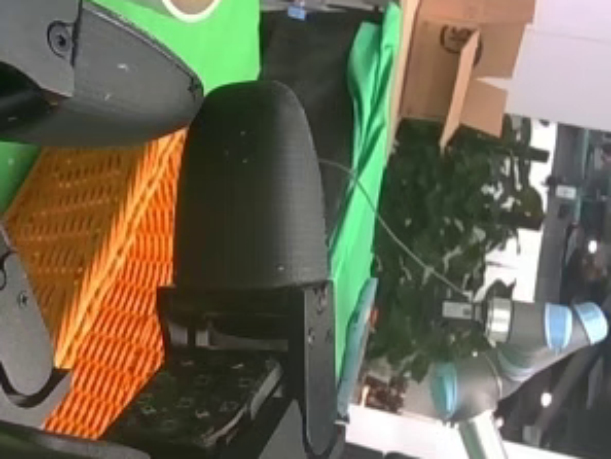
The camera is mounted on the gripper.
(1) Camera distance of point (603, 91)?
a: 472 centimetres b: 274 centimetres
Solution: b
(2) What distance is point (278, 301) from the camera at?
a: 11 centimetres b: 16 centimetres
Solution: b
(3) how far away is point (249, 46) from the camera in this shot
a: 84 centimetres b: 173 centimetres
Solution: a
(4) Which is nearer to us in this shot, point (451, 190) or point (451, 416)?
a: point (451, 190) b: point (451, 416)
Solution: b
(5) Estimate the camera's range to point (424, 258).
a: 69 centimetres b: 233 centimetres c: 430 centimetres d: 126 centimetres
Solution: c
